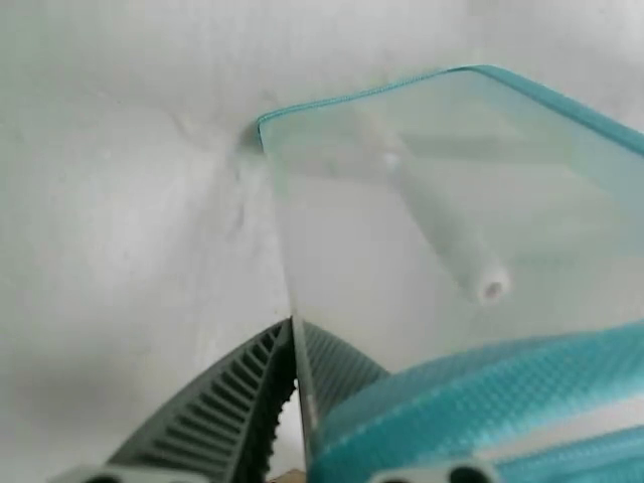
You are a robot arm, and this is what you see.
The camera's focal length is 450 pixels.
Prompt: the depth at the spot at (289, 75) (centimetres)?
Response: 23.8 cm.

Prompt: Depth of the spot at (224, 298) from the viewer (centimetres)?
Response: 26.4 cm.

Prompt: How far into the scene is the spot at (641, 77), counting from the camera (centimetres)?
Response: 23.5 cm.

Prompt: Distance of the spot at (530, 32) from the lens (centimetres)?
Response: 23.2 cm.

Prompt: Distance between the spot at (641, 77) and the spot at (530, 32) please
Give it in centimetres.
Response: 6.3 cm.

